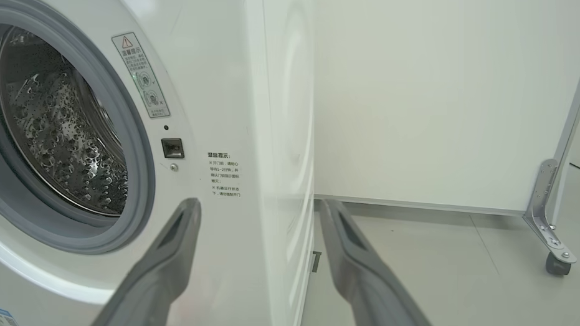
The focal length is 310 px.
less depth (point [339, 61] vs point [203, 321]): Point [203, 321].
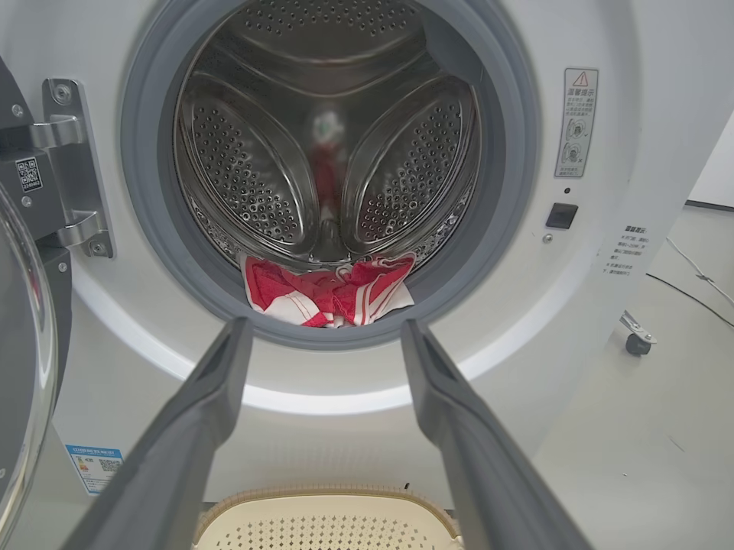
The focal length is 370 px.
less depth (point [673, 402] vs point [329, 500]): Point [329, 500].
